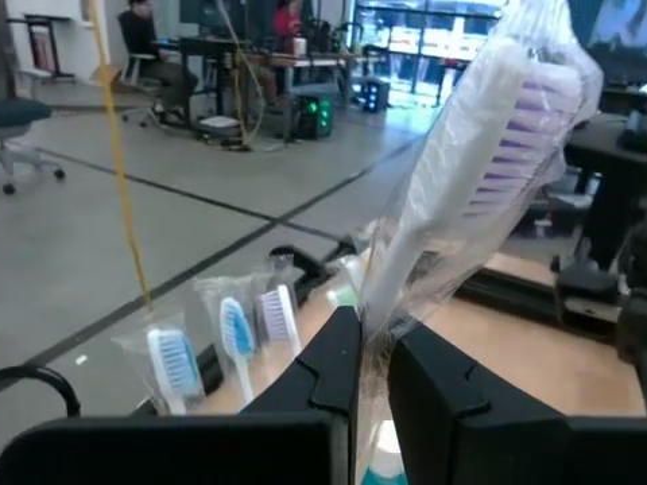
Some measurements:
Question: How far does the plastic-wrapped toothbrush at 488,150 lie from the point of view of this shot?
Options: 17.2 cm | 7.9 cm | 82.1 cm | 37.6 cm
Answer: 7.9 cm

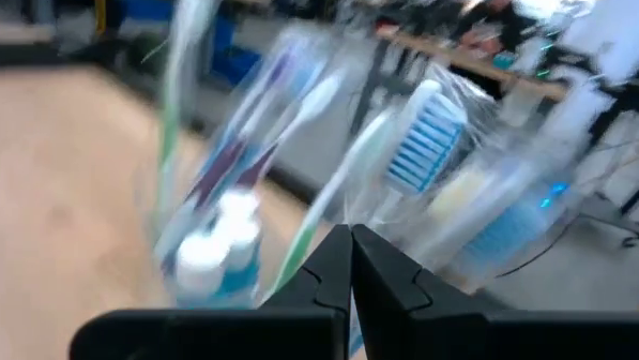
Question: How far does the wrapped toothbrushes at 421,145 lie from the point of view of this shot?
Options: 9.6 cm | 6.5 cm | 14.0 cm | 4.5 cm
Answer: 14.0 cm

